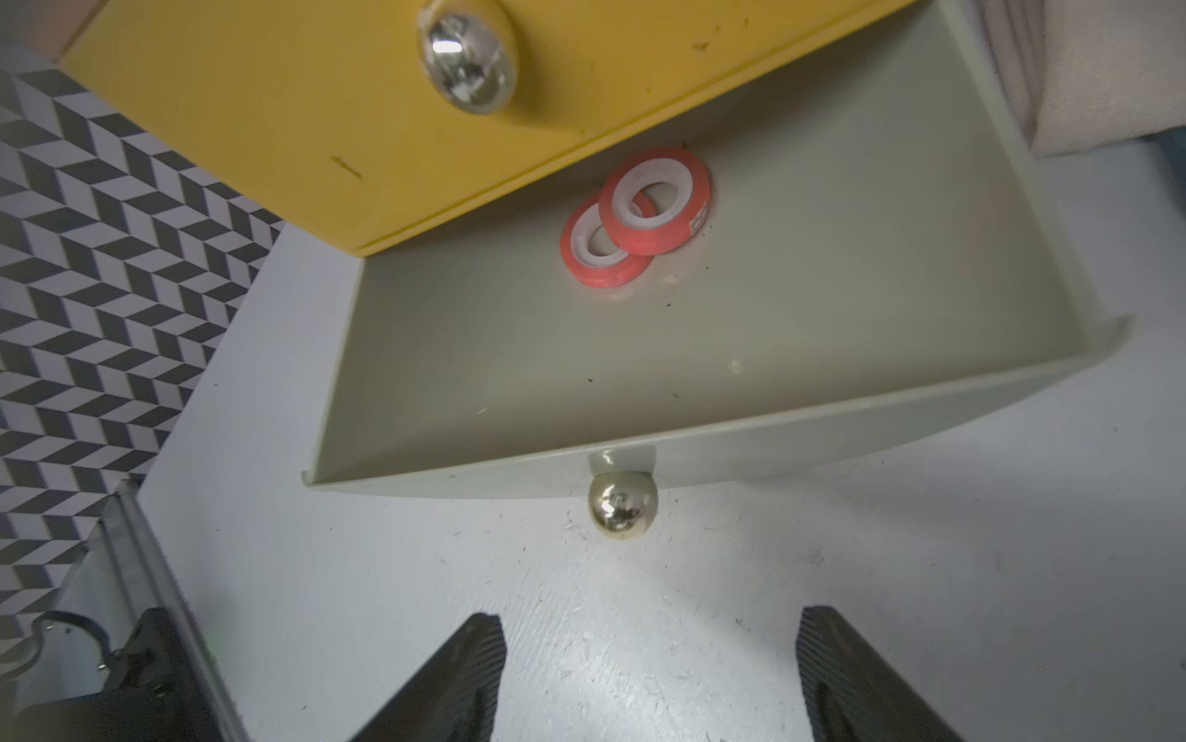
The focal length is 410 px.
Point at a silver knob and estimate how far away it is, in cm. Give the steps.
Pixel: (463, 29)
Opposite edges: (420, 57), (517, 57)
Size in the image = 517 - 420 = 97 px
Real size ≈ 1.9 cm
Distance from the camera = focal length × real size / size in the image = 410 × 1.9 / 97 = 8.0 cm
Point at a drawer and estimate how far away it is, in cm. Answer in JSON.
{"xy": [290, 94], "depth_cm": 10.1}
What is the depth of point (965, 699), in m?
0.128
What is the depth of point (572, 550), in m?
0.194
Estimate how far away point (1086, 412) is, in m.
0.136
